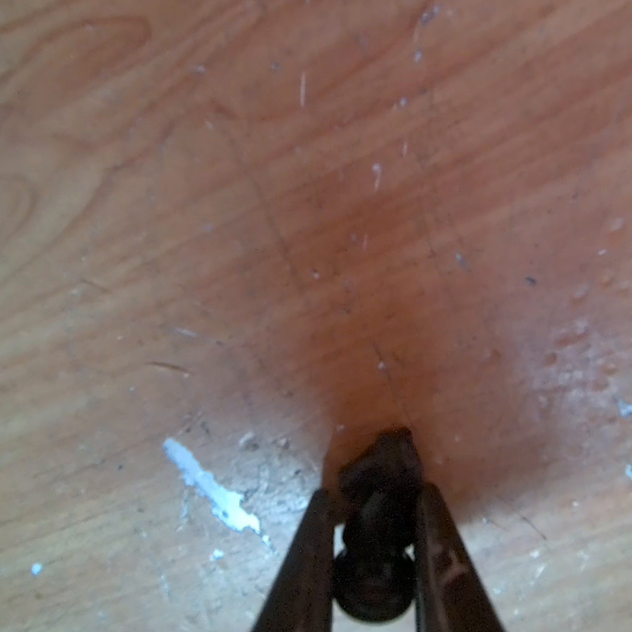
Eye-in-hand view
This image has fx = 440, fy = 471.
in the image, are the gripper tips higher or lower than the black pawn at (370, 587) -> higher
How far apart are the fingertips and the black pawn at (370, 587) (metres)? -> 0.013 m
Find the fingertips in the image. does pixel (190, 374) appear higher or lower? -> higher
